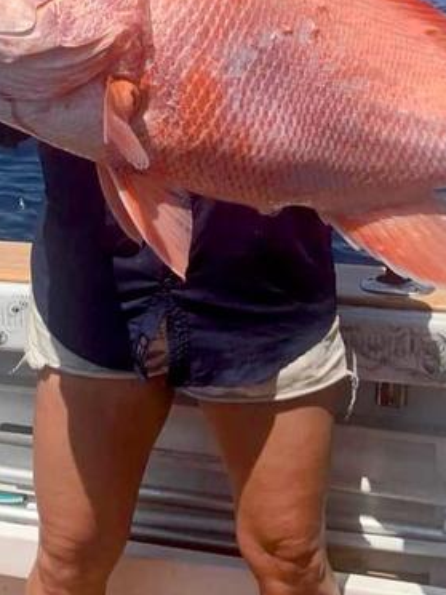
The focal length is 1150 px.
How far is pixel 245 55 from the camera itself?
1939 millimetres

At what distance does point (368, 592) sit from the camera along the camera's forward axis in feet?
10.1

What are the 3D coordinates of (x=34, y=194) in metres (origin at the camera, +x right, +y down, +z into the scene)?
(-1.75, -0.96, 10.76)

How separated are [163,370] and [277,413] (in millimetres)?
260

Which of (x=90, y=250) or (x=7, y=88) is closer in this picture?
(x=7, y=88)

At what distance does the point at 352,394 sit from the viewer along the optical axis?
9.34 feet

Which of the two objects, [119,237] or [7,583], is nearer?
[119,237]

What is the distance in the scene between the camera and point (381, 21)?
210 centimetres

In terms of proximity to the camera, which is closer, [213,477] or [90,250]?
[90,250]

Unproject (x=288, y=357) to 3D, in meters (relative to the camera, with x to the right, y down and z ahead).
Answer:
(0.14, 0.12, 2.43)

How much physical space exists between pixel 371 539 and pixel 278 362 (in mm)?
984

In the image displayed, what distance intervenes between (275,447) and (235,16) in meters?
0.97

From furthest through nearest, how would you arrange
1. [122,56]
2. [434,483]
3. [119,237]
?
[434,483], [119,237], [122,56]

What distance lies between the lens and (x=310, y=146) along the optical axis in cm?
203

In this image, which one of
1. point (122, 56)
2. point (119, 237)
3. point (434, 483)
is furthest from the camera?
point (434, 483)

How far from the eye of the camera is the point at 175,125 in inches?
75.6

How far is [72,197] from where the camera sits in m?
2.40

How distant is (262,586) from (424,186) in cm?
105

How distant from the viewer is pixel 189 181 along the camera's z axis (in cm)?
199

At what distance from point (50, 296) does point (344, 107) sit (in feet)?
2.70

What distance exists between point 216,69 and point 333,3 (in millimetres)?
289

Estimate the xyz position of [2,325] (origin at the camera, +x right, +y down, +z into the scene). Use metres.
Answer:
(-0.59, 0.07, 3.14)

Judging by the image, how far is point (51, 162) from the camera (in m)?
2.39
